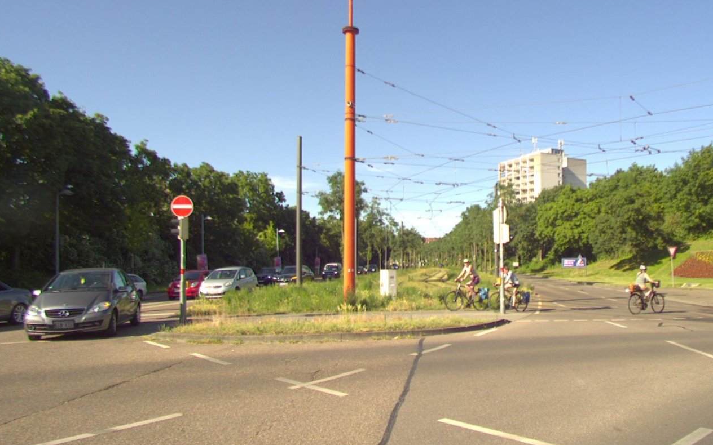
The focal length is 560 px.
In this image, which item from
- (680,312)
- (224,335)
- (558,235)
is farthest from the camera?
(558,235)

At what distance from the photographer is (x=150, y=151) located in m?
50.3

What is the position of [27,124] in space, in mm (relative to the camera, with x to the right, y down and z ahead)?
(-16842, -4860, 31255)

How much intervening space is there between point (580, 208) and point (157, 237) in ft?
163

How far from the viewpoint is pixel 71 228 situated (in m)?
36.8

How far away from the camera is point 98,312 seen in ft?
45.0

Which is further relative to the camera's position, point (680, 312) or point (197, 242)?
point (197, 242)

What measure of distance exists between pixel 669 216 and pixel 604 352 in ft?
203

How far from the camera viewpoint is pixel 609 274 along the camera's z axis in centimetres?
5887

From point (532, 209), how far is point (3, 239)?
3414cm

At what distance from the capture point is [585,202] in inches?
2871

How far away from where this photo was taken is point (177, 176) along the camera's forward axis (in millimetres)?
56951

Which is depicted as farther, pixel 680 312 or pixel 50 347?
pixel 680 312

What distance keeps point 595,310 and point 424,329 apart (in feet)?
37.5

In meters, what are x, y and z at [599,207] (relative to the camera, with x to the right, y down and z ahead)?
(30.62, -1.88, 68.43)

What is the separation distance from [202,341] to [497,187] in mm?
34681

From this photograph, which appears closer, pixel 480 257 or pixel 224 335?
pixel 224 335

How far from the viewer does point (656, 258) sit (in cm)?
5653

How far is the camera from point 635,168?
75.7m

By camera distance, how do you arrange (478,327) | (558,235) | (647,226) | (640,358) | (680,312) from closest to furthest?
(640,358) → (478,327) → (680,312) → (647,226) → (558,235)

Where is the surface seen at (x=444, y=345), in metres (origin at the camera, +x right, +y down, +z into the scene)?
(1.68, 2.27, 10.44)

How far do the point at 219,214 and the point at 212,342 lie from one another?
1789 inches

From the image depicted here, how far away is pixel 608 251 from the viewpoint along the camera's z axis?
5411 centimetres
